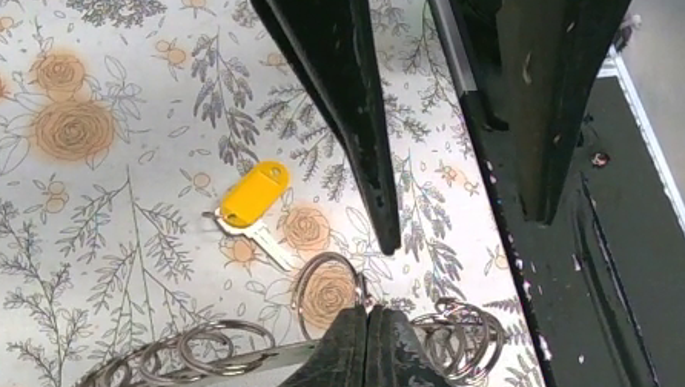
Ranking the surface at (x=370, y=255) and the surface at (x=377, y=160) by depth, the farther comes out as the surface at (x=370, y=255).
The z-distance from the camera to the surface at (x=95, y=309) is 33.5 cm.
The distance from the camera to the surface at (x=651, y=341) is 36.4 cm.
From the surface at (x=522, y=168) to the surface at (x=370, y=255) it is 21.6 cm.
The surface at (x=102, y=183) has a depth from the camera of 37.0 cm.
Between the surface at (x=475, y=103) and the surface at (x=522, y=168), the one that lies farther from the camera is the surface at (x=475, y=103).
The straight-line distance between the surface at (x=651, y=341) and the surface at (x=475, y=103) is 18.4 cm.
